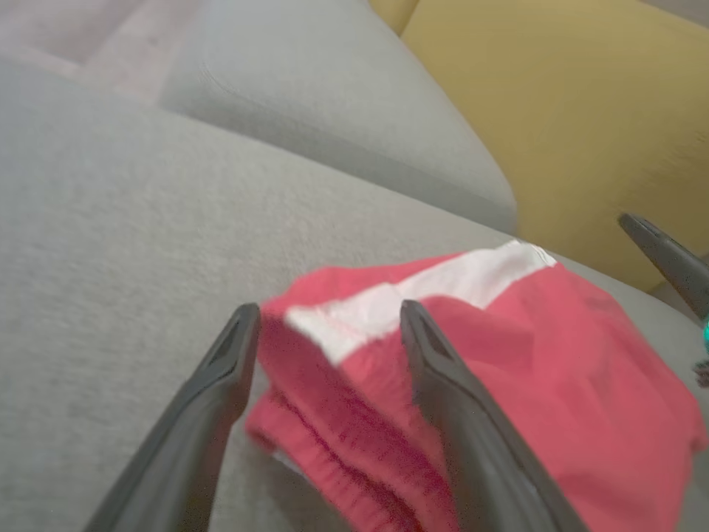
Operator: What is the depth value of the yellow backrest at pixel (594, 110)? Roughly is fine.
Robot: 61 cm or so.
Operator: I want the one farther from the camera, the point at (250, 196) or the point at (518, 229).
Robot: Farther: the point at (518, 229)
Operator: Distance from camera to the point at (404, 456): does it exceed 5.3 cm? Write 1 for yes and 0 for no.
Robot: 1
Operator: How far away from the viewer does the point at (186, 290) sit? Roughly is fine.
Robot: That's 15 cm.
